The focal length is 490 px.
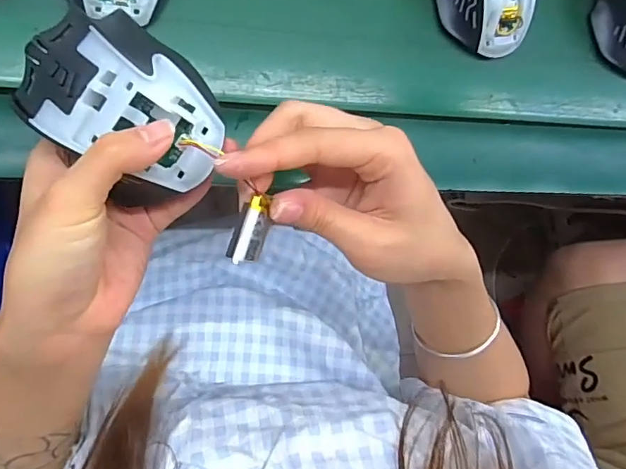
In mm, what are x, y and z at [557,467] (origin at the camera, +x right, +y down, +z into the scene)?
(116, 111, 258)

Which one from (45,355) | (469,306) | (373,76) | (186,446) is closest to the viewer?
(45,355)

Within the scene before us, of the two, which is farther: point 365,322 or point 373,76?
point 365,322

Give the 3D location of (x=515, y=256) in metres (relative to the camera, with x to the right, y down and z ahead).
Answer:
(0.492, 0.048, 1.257)

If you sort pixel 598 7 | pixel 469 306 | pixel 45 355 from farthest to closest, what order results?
pixel 598 7, pixel 469 306, pixel 45 355

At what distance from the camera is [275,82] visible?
0.327 m

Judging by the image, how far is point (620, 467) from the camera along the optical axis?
2.182ft

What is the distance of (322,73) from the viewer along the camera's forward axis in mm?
336

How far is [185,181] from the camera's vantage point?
0.720 ft

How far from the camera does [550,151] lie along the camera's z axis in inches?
15.60

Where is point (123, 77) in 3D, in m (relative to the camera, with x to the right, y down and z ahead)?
(-0.082, -0.068, 0.202)

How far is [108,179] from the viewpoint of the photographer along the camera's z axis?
190mm

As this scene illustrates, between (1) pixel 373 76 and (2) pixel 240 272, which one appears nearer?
(1) pixel 373 76

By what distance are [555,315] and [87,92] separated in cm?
68.2

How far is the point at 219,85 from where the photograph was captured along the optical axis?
31.5cm

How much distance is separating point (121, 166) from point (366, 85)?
0.210m

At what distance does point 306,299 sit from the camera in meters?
0.476

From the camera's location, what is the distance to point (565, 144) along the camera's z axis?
0.397 m

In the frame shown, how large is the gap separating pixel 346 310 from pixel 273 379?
95 mm

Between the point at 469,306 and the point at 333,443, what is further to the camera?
the point at 469,306

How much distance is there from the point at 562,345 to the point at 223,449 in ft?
1.915

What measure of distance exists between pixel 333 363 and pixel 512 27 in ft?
0.943

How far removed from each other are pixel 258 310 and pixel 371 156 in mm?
236
